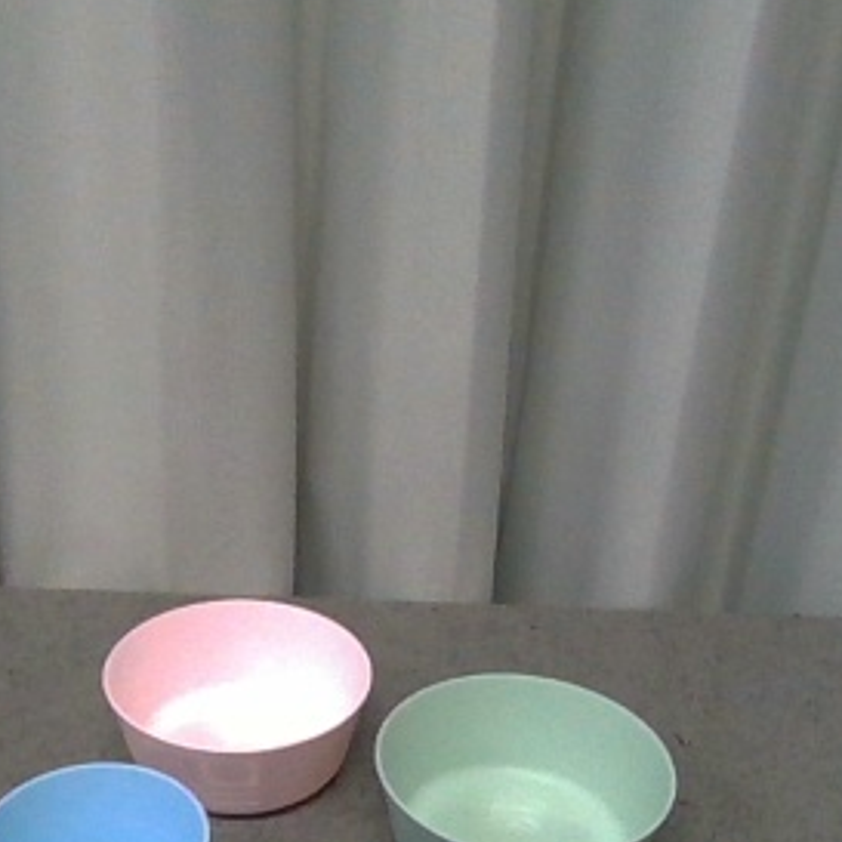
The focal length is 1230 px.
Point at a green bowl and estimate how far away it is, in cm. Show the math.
Pixel: (528, 791)
Opposite edges: (387, 798), (673, 798)
Size in the image = 673 - 387 = 286 px
Real size ~ 11.7 cm
Distance from the camera = focal length * real size / size in the image = 1230 * 11.7 / 286 = 50.3 cm
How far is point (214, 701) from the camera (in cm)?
60.4
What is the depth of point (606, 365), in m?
0.658
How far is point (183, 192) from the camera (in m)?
0.582
